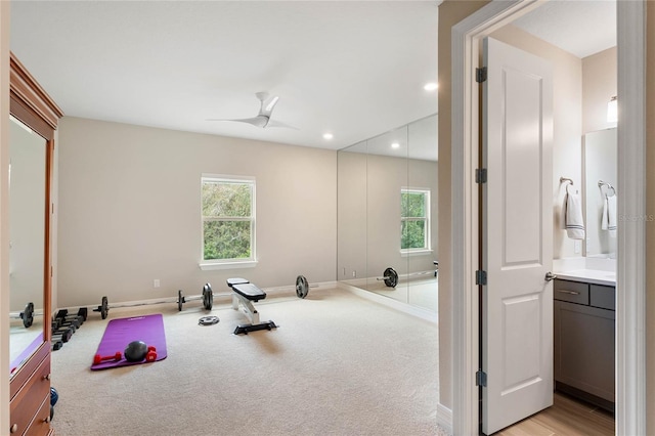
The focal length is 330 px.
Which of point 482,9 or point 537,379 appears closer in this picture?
point 482,9

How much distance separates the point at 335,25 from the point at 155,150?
3705 mm

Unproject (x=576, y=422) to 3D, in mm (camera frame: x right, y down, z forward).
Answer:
(1574, 1290, 2113)

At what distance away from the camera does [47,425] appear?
1767mm

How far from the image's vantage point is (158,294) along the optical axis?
499 centimetres

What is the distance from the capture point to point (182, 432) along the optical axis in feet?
6.66

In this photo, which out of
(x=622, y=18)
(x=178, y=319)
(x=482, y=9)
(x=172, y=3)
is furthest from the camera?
(x=178, y=319)

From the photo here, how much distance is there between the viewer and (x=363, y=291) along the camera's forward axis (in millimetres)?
5734

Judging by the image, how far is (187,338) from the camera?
3.66 meters

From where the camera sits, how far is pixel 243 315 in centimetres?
458

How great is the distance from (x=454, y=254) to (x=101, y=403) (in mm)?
2600

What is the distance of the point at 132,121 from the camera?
4.68 metres

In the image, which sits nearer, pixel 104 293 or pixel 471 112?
pixel 471 112

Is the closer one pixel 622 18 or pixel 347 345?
pixel 622 18

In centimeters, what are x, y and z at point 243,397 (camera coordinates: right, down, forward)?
(-61, 130, 242)

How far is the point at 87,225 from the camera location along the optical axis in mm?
4602

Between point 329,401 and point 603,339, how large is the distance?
1.91m

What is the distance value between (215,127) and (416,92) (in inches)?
116

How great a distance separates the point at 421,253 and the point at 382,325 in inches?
48.9

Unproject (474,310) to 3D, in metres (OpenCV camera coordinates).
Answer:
(0.86, 0.54, 1.95)

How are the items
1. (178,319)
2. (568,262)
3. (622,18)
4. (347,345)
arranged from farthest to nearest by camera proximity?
(178,319) → (347,345) → (568,262) → (622,18)

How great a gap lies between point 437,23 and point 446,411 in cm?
259

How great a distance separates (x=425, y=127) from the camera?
4.62 m
